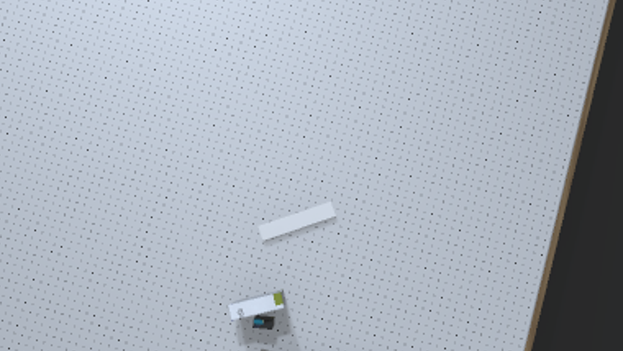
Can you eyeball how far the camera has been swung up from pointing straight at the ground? 7 degrees
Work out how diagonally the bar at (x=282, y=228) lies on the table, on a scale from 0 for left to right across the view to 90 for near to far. 19 degrees
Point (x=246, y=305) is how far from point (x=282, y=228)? 118 millimeters
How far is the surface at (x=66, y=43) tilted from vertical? 90 degrees
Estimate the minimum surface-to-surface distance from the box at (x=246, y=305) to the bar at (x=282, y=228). 55 millimeters
